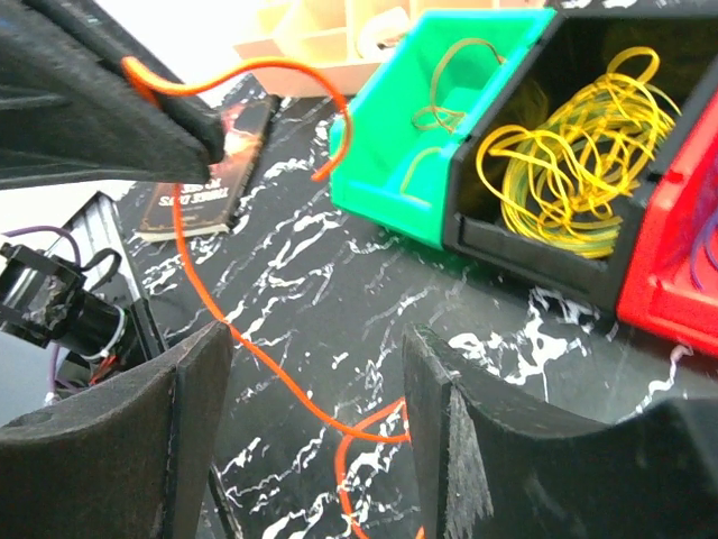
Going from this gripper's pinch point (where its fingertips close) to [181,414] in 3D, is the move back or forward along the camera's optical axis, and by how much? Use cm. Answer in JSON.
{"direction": "back", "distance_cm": 5.0}

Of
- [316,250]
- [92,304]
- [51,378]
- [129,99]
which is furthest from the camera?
[51,378]

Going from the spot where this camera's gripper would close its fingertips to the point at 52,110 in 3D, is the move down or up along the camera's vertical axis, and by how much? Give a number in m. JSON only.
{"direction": "up", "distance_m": 0.057}

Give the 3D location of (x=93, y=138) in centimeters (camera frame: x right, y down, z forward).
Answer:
(-6.5, -3.2, 11.7)

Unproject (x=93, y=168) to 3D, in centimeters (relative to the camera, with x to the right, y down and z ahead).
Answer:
(-7.0, -2.6, 12.4)

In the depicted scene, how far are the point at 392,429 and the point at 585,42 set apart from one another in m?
0.297

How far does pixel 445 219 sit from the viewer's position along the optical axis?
335 mm

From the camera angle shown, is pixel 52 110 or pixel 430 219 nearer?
pixel 52 110

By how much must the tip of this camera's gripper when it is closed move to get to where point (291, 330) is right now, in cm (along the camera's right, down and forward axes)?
(-4.4, 3.3, 26.7)

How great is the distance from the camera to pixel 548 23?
342 mm

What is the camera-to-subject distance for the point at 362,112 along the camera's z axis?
40.3 cm

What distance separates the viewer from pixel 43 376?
570 mm

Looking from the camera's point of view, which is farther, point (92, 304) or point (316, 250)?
point (92, 304)

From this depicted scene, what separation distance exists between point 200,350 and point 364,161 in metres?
0.331

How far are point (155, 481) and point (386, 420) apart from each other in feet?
0.863

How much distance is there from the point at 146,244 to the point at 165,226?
50 mm

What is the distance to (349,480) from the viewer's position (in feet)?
1.057

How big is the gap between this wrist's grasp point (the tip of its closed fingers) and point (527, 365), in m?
0.203

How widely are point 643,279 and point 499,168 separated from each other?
0.130 m

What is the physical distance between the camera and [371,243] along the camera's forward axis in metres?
0.425

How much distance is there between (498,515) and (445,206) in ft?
0.926

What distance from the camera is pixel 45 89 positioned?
0.106 m

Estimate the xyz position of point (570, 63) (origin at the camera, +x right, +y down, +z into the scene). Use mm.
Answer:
(154, -150, 360)

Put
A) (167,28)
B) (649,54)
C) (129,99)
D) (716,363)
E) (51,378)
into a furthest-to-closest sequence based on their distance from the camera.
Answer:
(167,28) > (51,378) > (649,54) > (716,363) > (129,99)

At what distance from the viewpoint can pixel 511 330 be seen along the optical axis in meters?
0.325

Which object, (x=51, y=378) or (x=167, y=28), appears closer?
(x=51, y=378)

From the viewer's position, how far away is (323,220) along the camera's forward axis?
0.470 meters
